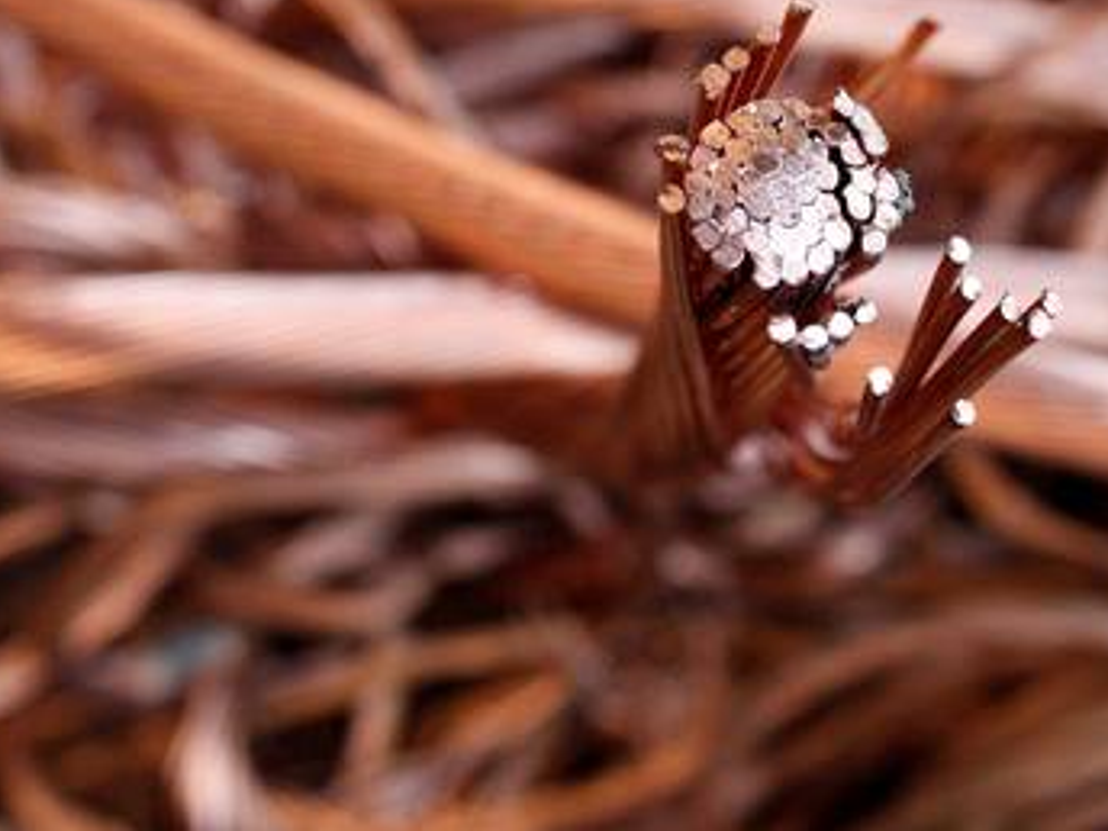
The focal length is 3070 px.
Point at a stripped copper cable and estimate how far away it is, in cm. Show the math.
Location: (790, 275)
Endpoints: (758, 37), (842, 500)
Size in the image = sqrt((842 - 758)^2 + (500 - 37)^2) = 471 px
Actual size: about 4.0 cm
Distance = focal length * actual size / size in the image = 3070 * 4.0 / 471 = 26.1 cm
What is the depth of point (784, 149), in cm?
25.1
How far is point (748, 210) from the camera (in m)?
0.251
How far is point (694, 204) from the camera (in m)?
0.253
